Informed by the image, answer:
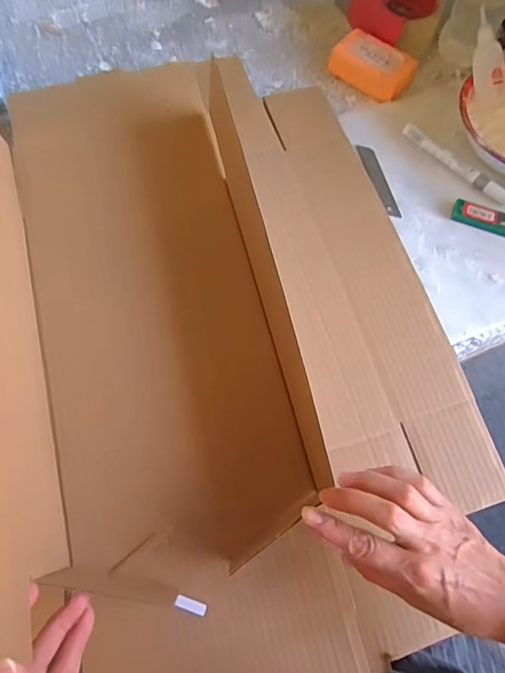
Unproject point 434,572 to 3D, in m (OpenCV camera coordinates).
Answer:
(0.117, 0.152, 0.301)

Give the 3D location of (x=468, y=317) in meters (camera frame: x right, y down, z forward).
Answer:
(0.217, -0.019, 0.469)

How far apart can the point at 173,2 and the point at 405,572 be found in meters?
0.741

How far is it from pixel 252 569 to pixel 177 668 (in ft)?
0.291

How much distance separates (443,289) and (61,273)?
0.381m

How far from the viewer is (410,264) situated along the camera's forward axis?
0.486 m

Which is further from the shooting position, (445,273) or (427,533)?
(445,273)

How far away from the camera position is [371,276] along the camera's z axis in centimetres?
47.5

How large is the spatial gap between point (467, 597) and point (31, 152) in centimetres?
55.5

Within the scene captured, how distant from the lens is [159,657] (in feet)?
1.167

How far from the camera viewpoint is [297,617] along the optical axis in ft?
1.207

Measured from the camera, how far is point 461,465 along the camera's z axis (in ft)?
1.375

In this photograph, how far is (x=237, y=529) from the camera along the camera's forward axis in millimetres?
382

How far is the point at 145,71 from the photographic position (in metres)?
0.546

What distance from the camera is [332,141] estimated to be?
0.545 m

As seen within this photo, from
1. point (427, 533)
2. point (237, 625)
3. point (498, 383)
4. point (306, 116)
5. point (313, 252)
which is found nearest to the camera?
point (427, 533)

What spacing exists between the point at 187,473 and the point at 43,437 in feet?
0.401

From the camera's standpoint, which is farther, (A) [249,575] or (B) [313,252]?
(B) [313,252]

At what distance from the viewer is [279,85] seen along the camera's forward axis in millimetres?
598

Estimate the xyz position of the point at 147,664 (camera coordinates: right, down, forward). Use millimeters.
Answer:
(-80, 248, 354)

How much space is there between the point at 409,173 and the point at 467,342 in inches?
8.11

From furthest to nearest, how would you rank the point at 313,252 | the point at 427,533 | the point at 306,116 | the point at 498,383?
the point at 498,383 → the point at 306,116 → the point at 313,252 → the point at 427,533

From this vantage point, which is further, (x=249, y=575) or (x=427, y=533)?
(x=249, y=575)
